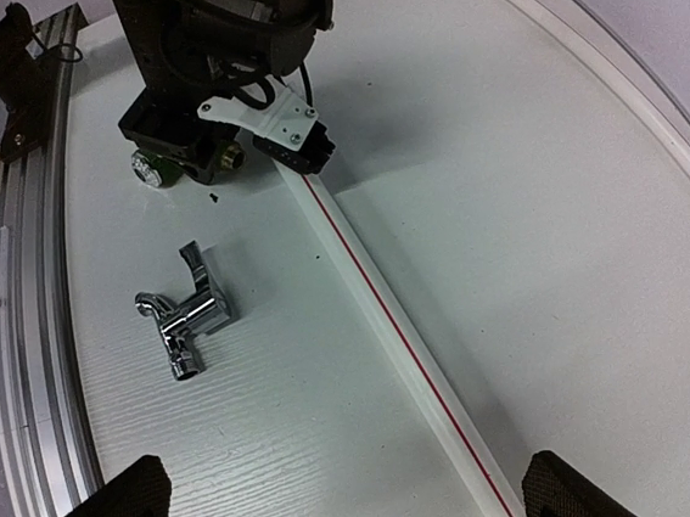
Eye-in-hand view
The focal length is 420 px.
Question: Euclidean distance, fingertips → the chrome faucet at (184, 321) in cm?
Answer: 22.6 cm

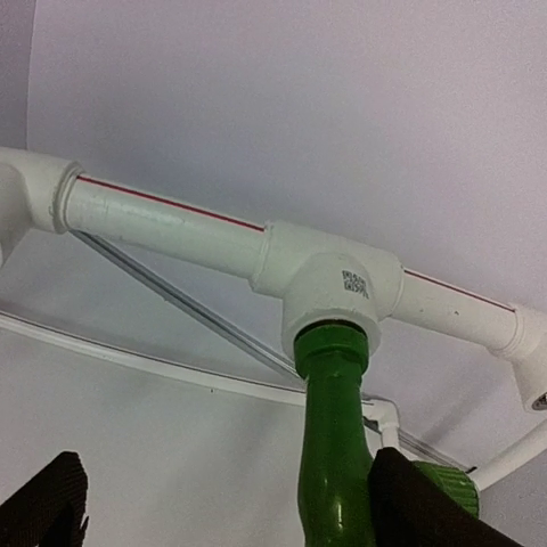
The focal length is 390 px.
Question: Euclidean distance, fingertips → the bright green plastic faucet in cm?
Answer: 3.3 cm

